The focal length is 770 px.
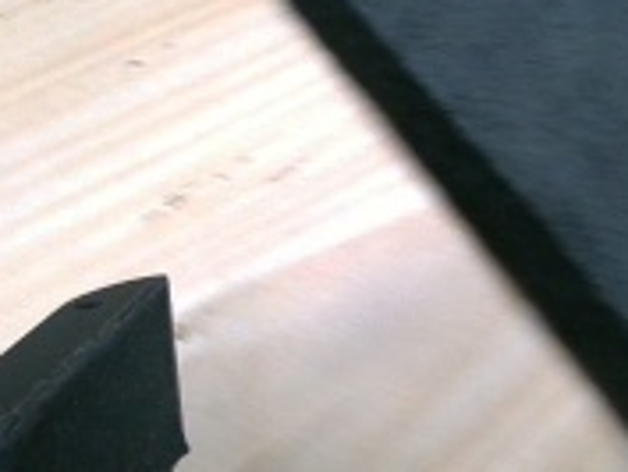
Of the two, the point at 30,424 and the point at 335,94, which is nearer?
the point at 30,424

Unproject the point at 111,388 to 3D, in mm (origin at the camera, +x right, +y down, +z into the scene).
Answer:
(-20, 15, 81)

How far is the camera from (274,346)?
0.416 ft

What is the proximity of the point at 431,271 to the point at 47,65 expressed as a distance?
0.282ft

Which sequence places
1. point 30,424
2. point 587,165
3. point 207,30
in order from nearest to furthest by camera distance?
point 30,424, point 587,165, point 207,30

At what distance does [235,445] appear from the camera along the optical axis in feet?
0.39

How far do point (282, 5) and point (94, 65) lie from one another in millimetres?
39

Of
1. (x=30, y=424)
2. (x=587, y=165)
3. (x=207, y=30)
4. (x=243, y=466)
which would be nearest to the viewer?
(x=30, y=424)

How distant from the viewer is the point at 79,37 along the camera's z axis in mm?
164

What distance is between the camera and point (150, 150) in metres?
0.15

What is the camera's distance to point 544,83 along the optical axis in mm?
150

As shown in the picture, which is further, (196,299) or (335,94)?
(335,94)

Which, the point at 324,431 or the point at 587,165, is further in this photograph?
the point at 587,165

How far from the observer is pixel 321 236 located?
137 millimetres

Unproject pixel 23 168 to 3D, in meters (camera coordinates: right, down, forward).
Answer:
(-0.051, -0.012, 0.148)

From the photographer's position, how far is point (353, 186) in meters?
0.14

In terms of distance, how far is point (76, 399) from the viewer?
75 mm

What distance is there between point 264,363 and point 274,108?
0.05 m

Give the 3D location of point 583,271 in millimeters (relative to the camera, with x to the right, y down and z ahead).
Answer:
(47, 6, 128)

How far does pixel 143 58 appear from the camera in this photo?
0.16m

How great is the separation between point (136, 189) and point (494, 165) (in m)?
0.07

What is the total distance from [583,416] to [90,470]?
2.96 inches

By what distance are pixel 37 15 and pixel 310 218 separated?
7.4 centimetres
